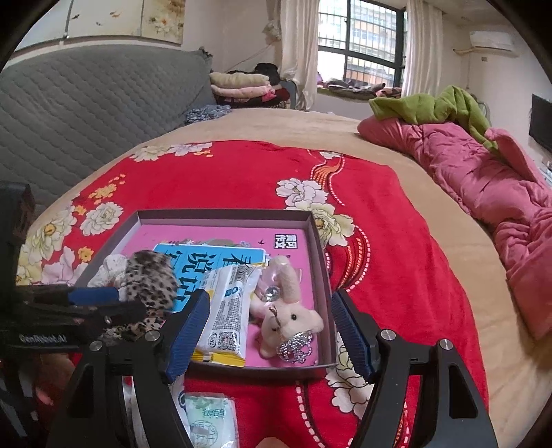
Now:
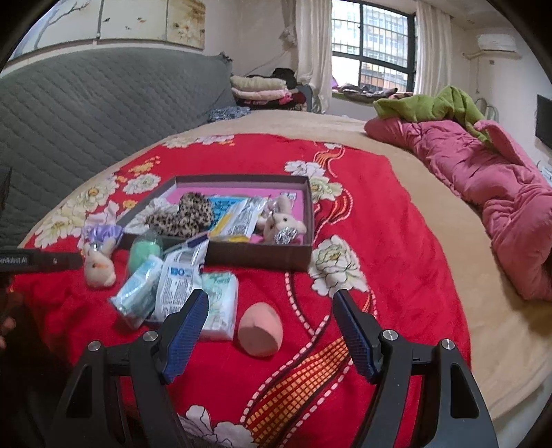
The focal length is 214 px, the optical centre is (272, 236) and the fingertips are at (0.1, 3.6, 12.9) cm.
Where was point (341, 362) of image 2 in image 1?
out of view
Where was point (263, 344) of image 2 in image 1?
out of view
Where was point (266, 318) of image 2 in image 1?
out of view
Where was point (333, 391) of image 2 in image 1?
out of view
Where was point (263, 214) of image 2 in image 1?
[257, 292]
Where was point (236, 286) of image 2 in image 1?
[234, 419]
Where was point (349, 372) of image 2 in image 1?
out of view
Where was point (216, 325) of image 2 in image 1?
out of view
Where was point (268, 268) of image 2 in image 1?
[274, 380]
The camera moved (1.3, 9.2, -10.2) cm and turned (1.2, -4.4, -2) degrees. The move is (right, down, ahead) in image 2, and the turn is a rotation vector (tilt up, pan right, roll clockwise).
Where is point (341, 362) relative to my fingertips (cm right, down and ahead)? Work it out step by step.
Same point in image 1: out of view, so can't triangulate
Depth by eye ≈ 15.5 cm
Right of the camera ≈ 6.0 cm
Down from the camera ≈ 11.0 cm
From the fingertips = (right, down, depth) - fingertips = (6.0, 11.0, 15.5) - (0.1, 3.6, 12.9) = (5.9, 7.4, 2.6) cm
Between the fingers? no
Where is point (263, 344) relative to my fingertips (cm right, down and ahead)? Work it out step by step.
Same point in image 1: out of view, so can't triangulate
Depth by eye ≈ 16.6 cm
Right of the camera ≈ -0.8 cm
Down from the camera ≈ 9.2 cm
From the fingertips = (right, down, depth) - fingertips = (-0.8, 9.2, 16.6) - (0.1, 3.6, 12.9) = (-0.9, 5.6, 3.7) cm
Between the fingers? no
